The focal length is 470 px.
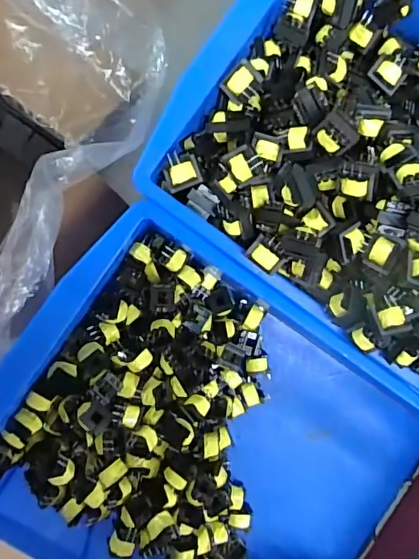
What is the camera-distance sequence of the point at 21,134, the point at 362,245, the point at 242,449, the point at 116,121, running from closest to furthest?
the point at 362,245 < the point at 116,121 < the point at 21,134 < the point at 242,449

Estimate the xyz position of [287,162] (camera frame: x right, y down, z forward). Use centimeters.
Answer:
(5.2, -7.8, 30.7)

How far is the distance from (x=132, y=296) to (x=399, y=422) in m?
0.266

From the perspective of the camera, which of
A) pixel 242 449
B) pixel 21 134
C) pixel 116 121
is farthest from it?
pixel 242 449

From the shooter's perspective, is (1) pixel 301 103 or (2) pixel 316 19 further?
(2) pixel 316 19

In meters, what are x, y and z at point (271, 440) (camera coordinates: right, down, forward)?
(0.055, 0.142, 0.417)

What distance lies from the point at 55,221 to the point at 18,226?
0.022m

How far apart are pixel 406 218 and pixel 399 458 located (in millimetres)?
256

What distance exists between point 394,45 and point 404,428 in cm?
32.1

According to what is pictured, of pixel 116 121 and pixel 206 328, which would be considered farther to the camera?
pixel 206 328

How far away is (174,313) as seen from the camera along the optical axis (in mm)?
363

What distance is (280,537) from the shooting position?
0.415m

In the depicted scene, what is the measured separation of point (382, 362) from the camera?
12.62 inches

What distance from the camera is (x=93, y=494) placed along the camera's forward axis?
0.333 metres

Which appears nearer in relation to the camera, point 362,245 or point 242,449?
point 362,245

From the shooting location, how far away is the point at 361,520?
42.3 centimetres

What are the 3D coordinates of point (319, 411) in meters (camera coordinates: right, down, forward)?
(0.100, 0.119, 0.423)

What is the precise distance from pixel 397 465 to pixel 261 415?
0.135 meters

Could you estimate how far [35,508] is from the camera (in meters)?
0.333

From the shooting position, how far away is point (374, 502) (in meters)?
0.425

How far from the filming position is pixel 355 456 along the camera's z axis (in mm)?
429

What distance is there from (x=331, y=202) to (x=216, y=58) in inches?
4.87

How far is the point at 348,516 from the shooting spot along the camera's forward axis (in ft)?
1.392
